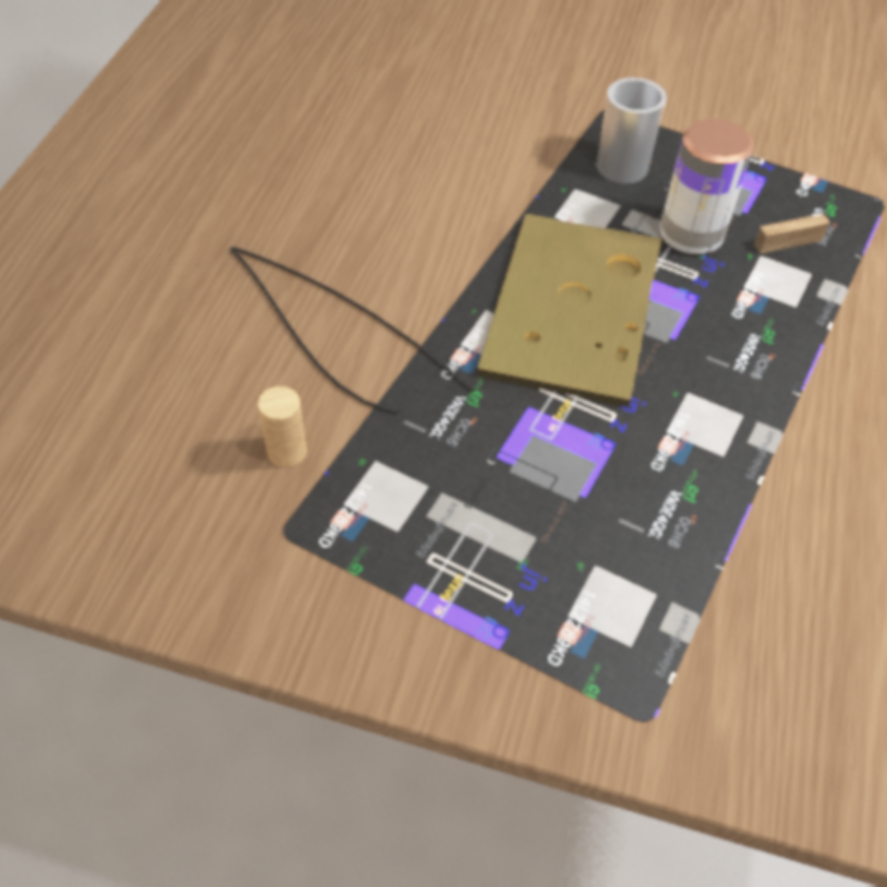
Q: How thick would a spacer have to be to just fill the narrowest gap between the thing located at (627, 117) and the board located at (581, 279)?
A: 9.0cm
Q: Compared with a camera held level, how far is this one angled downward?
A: 54 deg
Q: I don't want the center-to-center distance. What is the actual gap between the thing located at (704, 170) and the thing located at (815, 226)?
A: 3.1cm
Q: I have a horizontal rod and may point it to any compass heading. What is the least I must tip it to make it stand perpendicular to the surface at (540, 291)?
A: 90 deg
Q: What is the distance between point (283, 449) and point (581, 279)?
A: 35.1cm
